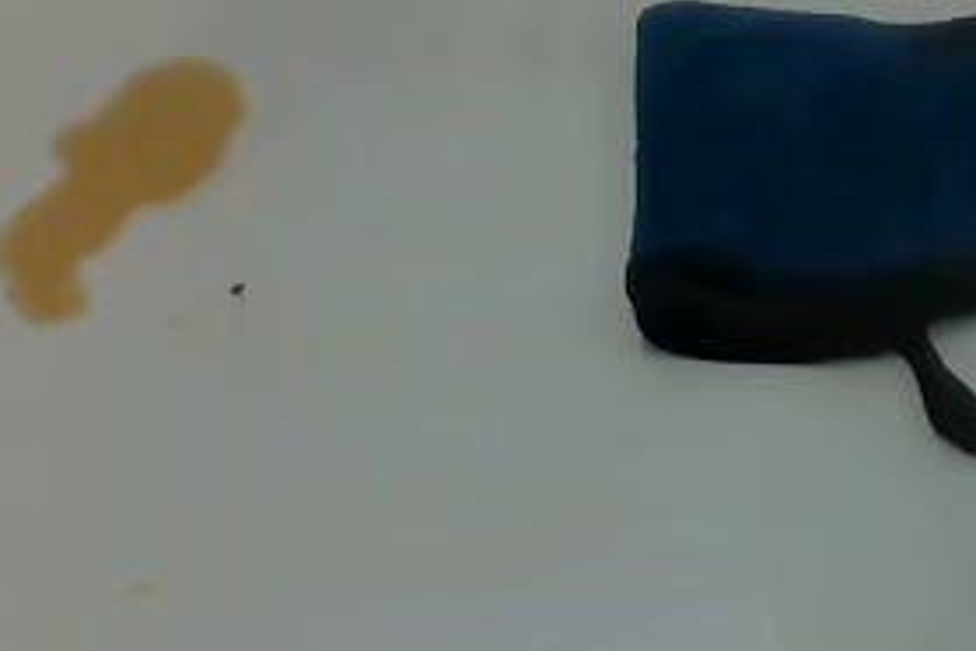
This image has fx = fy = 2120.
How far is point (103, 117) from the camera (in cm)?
63.2
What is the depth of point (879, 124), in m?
0.596
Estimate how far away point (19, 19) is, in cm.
65.5
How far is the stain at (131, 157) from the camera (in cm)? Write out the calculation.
True span: about 9.3 cm
Edge pixels: (8, 288), (218, 67)
Span in the image = sqrt((218 - 8)^2 + (288 - 67)^2) = 305 px
Depth = focal length * true span / span in the image = 2120 * 9.3 / 305 = 64.6 cm
